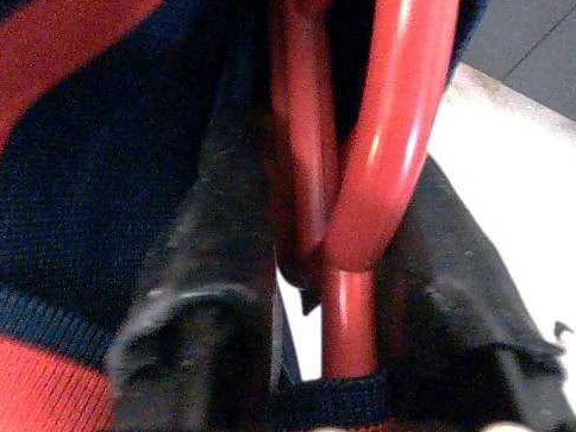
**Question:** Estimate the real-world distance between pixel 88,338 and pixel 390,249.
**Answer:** roughly 1.8 inches

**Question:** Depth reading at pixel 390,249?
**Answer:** It's roughly 2.4 inches from the lens.

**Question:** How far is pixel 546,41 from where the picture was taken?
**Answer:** The depth is 24.0 inches.

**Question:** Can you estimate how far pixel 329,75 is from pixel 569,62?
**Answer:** ~26.9 inches

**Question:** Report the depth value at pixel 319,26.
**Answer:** Looks like 3.1 inches.

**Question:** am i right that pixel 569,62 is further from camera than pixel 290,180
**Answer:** yes

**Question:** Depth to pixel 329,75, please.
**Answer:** Depth: 3.1 inches.

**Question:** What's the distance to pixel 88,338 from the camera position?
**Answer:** Depth: 2.8 inches.

